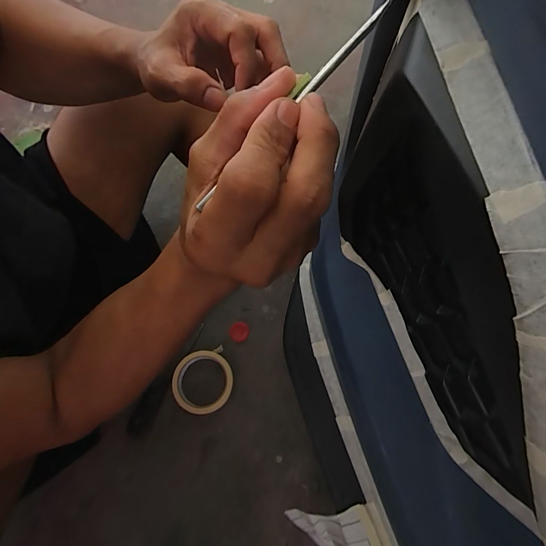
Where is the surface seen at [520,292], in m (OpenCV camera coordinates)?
(0.085, 0.007, 0.110)

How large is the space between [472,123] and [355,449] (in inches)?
12.08

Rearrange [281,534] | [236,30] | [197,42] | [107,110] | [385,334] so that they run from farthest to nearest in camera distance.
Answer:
[281,534]
[107,110]
[385,334]
[197,42]
[236,30]

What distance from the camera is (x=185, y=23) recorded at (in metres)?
0.234

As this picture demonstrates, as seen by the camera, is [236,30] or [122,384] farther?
[122,384]

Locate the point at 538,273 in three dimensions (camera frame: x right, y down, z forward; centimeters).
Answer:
(8.6, 0.0, 10.4)

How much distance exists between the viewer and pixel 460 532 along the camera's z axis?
25.1 cm

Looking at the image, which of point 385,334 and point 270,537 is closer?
point 385,334

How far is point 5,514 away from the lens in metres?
0.343

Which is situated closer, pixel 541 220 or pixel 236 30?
pixel 541 220

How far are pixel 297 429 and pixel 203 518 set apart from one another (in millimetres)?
192

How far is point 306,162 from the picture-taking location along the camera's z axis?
0.427ft

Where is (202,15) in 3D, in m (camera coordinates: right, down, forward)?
(-0.050, -0.181, 0.226)

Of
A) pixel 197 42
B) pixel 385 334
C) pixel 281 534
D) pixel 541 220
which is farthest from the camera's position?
pixel 281 534

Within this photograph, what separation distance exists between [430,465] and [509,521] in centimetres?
5.8

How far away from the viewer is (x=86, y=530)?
1.584 feet

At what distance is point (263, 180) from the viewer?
0.123 meters

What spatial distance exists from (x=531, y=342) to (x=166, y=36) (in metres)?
0.296

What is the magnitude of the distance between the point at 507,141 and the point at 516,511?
0.251 meters

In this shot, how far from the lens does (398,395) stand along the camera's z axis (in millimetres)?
293

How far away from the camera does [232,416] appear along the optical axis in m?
0.541

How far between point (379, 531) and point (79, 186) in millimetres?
528

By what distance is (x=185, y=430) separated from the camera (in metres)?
0.537
